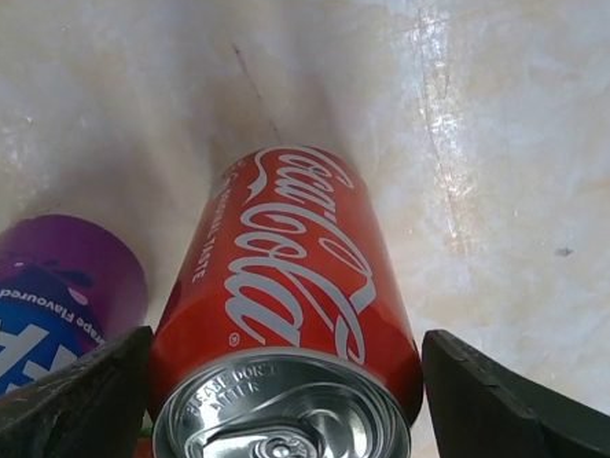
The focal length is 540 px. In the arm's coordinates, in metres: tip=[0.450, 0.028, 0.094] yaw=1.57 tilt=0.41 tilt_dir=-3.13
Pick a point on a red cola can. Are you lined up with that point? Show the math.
Red cola can: at (282, 293)
Going straight down, the gripper lands at: (288, 329)
Gap right in the image ≈ -0.001 m
Gap up in the image ≈ 0.027 m
Image right, in the arm's axes = (cos(yaw), sin(yaw)) = (cos(1.57), sin(1.57)) = (0.001, 1.000)
Image up, in the arm's axes = (-sin(yaw), cos(yaw)) = (-1.000, 0.001)
Move = gap right * image right + gap up * image up = -0.001 * (0.001, 1.000) + 0.027 * (-1.000, 0.001) = (-0.027, -0.001) m
Goal = tip + move = (0.450, 0.028) + (-0.027, -0.001) = (0.423, 0.027) m
Distance to move = sqrt((-0.027)^2 + (-0.001)^2) = 0.027 m
Lined up (within 0.02 m)? 0.027 >= 0.02, so no
